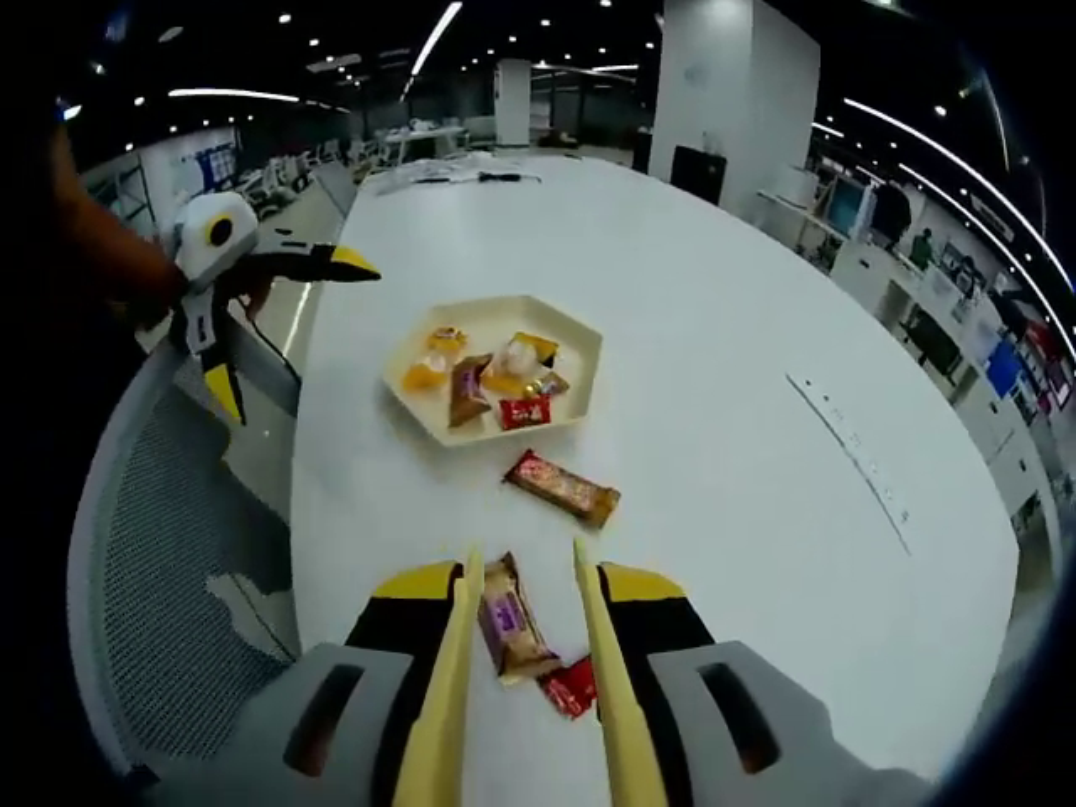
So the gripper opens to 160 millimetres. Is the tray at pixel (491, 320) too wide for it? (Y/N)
Y.
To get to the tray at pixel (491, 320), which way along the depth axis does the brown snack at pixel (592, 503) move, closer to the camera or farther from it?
Farther.
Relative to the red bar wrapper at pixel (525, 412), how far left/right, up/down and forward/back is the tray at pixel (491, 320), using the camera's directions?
Left by 41 millimetres, up by 106 millimetres, forward by 102 millimetres.
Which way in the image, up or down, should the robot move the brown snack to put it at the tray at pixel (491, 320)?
Up.
